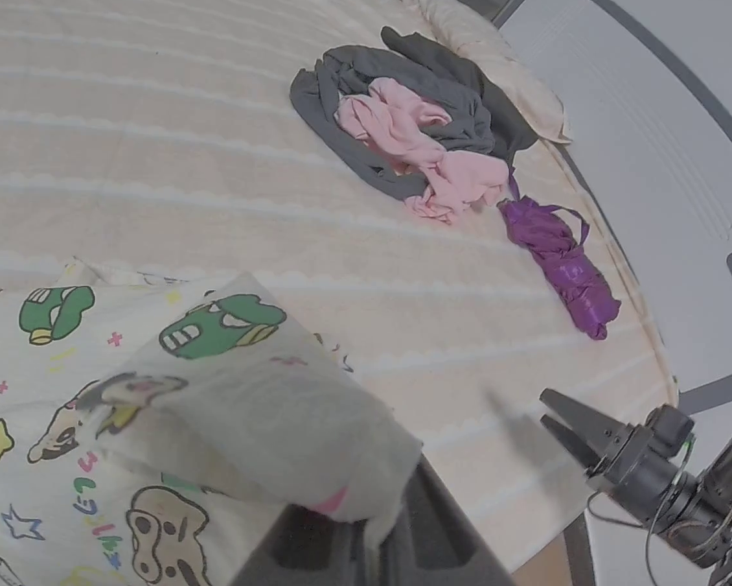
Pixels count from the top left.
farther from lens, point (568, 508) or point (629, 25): point (629, 25)
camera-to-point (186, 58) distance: 33 centimetres
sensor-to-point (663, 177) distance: 64 centimetres
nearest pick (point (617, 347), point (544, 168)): point (617, 347)
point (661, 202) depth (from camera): 66 centimetres
